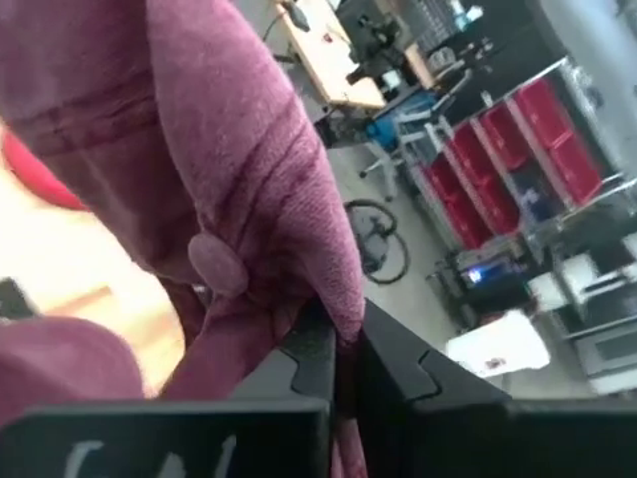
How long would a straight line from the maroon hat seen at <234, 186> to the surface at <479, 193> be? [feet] 12.8 feet
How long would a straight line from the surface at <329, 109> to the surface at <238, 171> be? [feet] 5.9 feet
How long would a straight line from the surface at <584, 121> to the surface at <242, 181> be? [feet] 13.4 feet
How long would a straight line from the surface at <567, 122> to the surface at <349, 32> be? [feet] 7.3 feet
